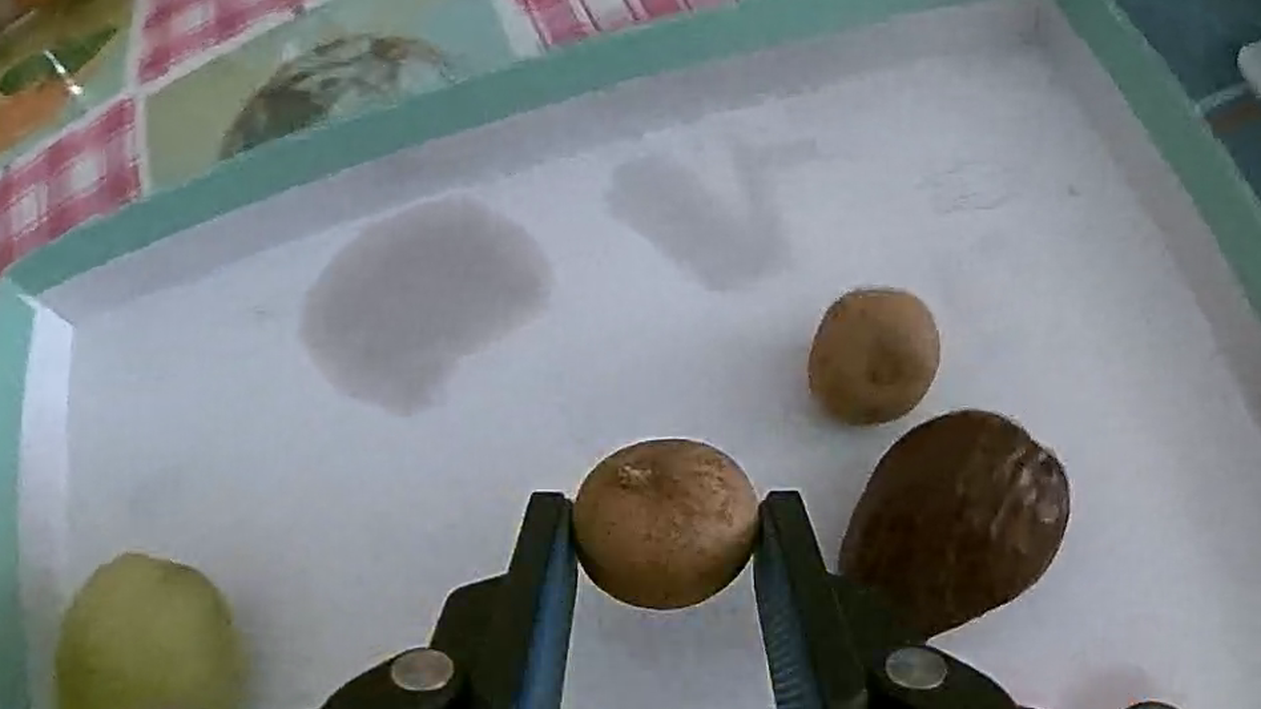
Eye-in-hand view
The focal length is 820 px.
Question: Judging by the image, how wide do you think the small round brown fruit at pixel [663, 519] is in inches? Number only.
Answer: 1.0

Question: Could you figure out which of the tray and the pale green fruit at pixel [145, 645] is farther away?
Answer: tray

